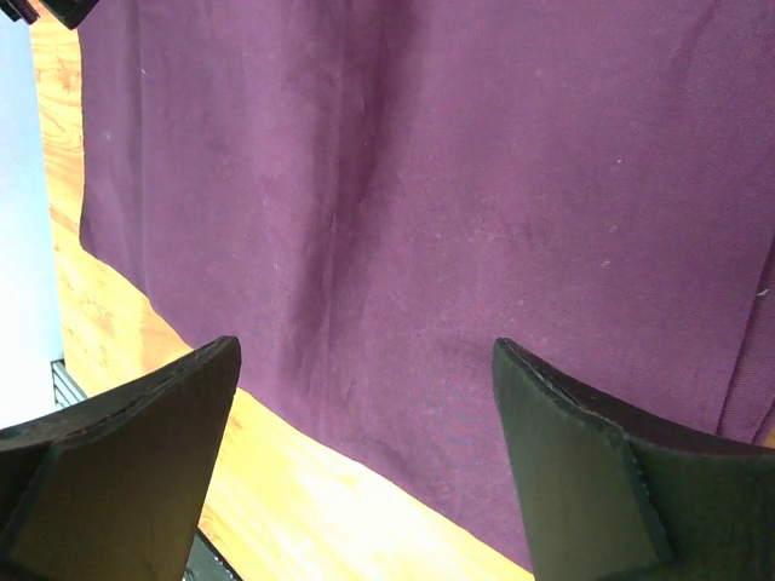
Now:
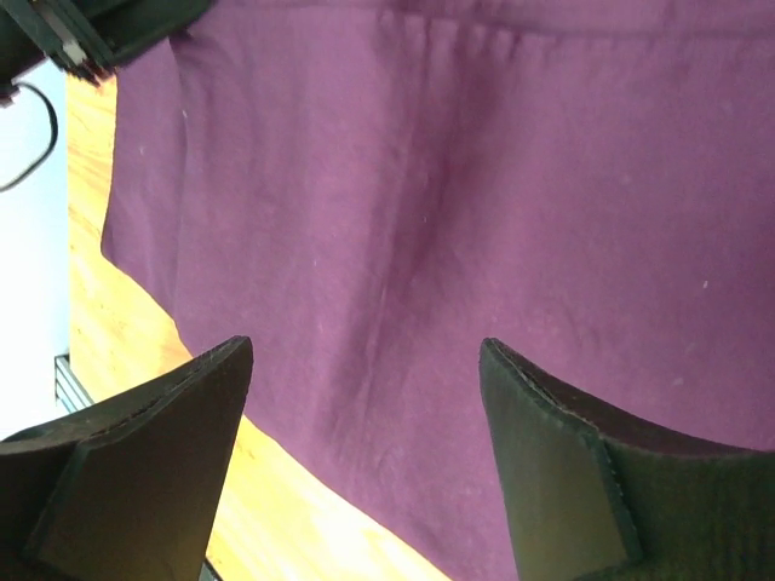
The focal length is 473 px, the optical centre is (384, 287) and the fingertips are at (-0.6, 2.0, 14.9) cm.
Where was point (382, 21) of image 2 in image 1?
out of view
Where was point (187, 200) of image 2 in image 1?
[149, 161]
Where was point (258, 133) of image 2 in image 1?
[206, 83]
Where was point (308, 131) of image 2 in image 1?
[245, 68]
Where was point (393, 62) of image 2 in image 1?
out of view
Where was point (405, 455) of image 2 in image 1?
[370, 383]
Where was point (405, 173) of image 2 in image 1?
[341, 98]
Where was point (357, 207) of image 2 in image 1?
[299, 137]
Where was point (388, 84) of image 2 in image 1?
[313, 9]
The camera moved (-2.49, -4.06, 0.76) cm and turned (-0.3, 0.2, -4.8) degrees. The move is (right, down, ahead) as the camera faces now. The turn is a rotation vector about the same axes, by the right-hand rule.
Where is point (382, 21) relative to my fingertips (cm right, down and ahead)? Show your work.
In image 1: out of view, so can't triangulate
Depth ≈ 19.3 cm
Right of the camera = (x - centre x) * depth / focal length = (382 - 384) * 19.3 / 473 = -0.1 cm
Down from the camera = (y - centre y) * depth / focal length = (21 - 287) * 19.3 / 473 = -10.9 cm
Offset = (right, down, depth) - fingertips = (-0.1, -10.9, 19.3) - (-0.6, 2.0, 14.9) = (0.5, -12.9, 4.4) cm
Is that point where the fingertips would close? no
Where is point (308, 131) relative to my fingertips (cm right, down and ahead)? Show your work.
In image 1: (245, 68)
Lens distortion: small
Without the rotation = (245, 68) rotated by (0.3, -0.2, 4.8) degrees = (262, 54)
Disparity in y = 54 - 131 = -77 px
Pixels from centre = 54 - 287 = -233 px
Depth = (focal length * move down - pixels from centre * move ahead) / disparity = (473 * (-4.06) - (-233) * 0.76) / (-77) = (-1920.38 - (-177.08)) / (-77) = -1743.3 / (-77) = 22.6 cm
Right of the camera = (x - centre x) * depth / focal length = (308 - 384) * 22.6 / 473 = -3.6 cm
Down from the camera = (y - centre y) * depth / focal length = (131 - 287) * 22.6 / 473 = -7.5 cm
Offset = (right, down, depth) - fingertips = (-3.6, -7.5, 22.6) - (-0.6, 2.0, 14.9) = (-3.0, -9.5, 7.7) cm
Is that point where the fingertips would close? no
